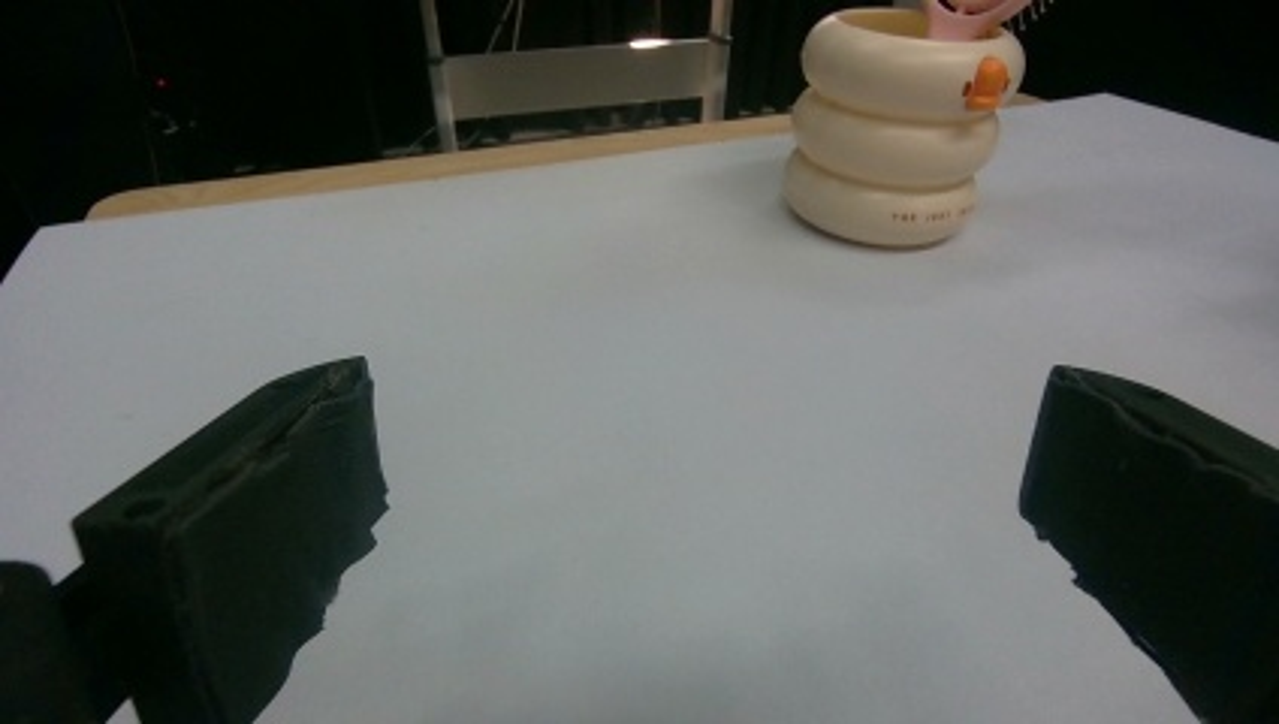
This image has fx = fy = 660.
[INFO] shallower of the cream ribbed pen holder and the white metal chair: The cream ribbed pen holder.
